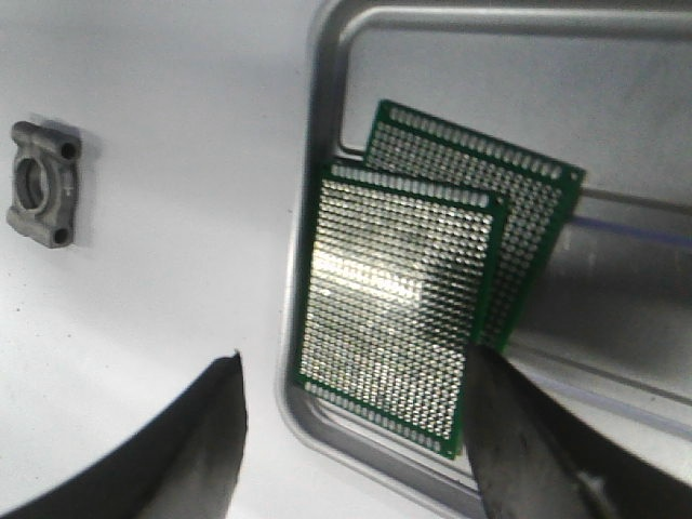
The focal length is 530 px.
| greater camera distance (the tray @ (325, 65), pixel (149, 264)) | Pixel (149, 264) |
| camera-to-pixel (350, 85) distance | 0.163 m |
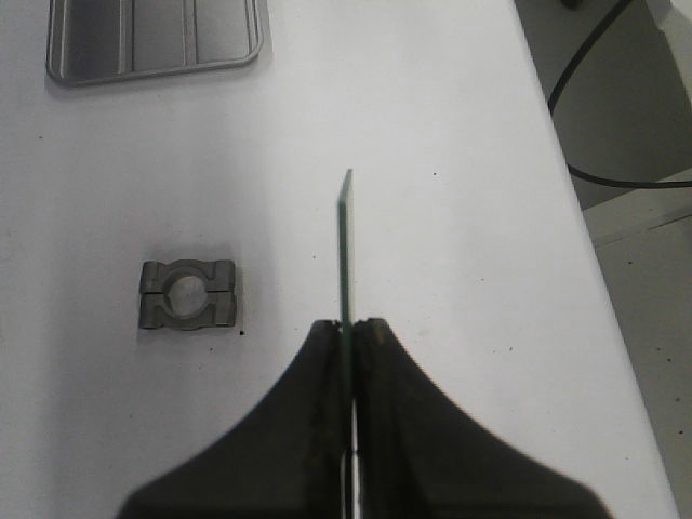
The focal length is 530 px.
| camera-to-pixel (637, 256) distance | 0.659 m |
